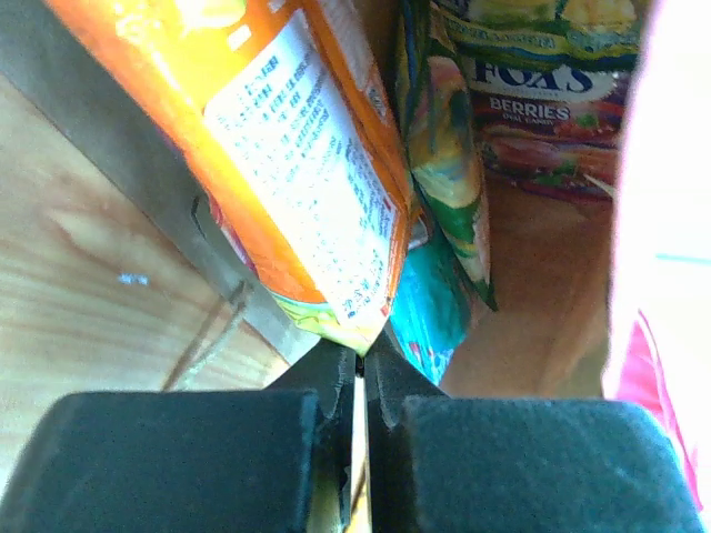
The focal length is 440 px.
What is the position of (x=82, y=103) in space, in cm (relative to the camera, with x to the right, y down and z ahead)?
(-6.6, -3.9, 10.1)

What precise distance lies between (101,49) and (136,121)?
0.206ft

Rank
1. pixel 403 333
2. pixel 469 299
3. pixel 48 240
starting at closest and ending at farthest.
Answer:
1. pixel 48 240
2. pixel 403 333
3. pixel 469 299

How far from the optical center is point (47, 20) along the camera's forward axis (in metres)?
0.09

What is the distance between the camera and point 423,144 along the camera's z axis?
0.17 m

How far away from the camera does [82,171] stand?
0.348 ft

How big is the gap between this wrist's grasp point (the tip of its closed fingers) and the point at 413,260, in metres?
0.07

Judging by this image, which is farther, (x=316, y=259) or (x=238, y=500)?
(x=316, y=259)

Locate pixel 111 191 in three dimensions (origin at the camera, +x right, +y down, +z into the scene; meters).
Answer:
(-0.066, -0.021, 0.113)

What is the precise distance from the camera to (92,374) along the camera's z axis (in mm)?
116

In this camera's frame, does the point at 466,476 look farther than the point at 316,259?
No

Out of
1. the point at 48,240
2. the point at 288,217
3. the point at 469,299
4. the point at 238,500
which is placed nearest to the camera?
the point at 238,500

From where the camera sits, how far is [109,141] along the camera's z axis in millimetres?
109

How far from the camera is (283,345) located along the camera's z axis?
7.47 inches

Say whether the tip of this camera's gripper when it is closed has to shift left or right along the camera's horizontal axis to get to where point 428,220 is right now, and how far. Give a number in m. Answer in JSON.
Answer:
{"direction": "right", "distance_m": 0.034}

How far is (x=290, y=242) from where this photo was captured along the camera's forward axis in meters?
0.08

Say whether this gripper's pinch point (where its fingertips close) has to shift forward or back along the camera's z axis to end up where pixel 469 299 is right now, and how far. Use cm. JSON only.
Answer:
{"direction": "forward", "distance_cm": 11.0}

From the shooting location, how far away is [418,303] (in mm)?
215

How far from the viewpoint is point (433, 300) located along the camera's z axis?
0.22 m

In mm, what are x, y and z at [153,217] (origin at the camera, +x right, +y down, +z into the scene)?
(-60, -15, 124)

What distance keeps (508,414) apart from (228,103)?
0.191ft

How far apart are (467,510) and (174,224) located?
4.84 inches

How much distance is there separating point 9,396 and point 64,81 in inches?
2.88

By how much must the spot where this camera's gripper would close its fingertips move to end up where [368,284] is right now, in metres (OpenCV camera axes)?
(0.002, -0.015, -0.047)

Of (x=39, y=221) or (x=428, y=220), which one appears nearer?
(x=39, y=221)

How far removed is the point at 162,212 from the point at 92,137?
2.7cm

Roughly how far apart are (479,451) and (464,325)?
8.97 inches
